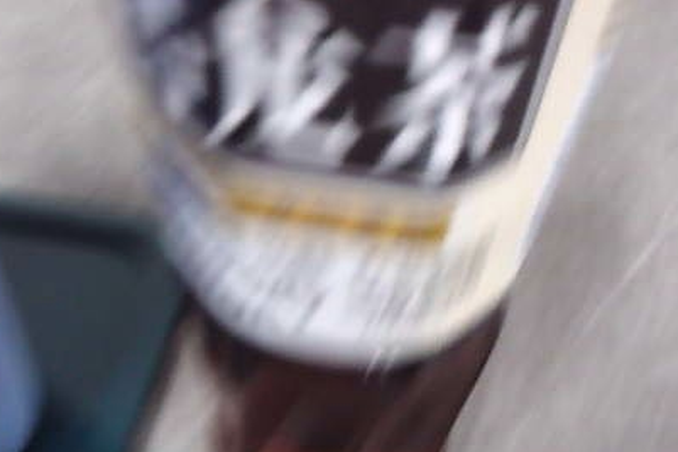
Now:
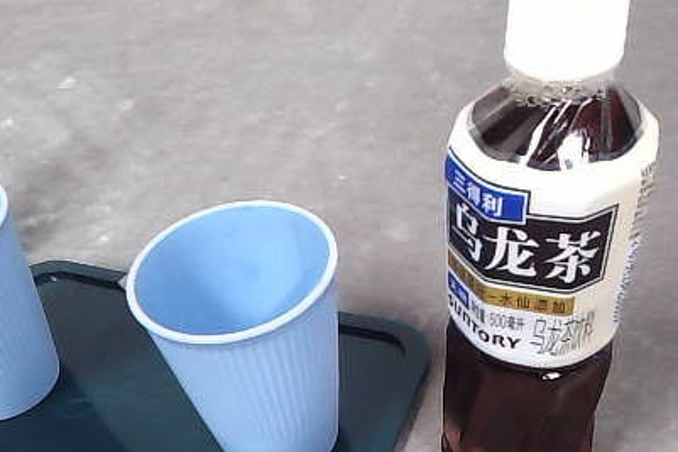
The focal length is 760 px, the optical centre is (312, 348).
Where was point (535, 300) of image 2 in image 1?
[355, 217]
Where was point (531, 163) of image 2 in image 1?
out of view
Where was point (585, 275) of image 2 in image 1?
[483, 147]
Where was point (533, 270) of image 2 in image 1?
[350, 129]
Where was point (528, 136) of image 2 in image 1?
out of view
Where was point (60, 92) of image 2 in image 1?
out of view
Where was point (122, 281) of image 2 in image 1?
out of view
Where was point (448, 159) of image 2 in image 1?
out of view
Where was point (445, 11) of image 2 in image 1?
out of view
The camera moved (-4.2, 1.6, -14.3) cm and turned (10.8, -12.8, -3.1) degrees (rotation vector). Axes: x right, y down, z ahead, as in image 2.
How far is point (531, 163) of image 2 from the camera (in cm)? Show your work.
Match in image 1: out of view, so can't triangulate
Depth ≈ 20.6 cm
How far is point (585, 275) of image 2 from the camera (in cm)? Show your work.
Match in image 1: (483, 147)
Lens distortion: small
Without the rotation = (483, 147) rotated by (-10.8, 12.8, 3.1) degrees = (673, 300)
Shift in x = 673 − 585 = 88 px
Pixels from centre = 673 − 312 = 361 px
Depth = (focal length × move right − pixels from centre × move ahead) ÷ shift = (760 × (-4.2) − 361 × (-14.3)) ÷ 88 = (-3192 − (-5162.3)) ÷ 88 = 1970.3 ÷ 88 = 22.4 cm
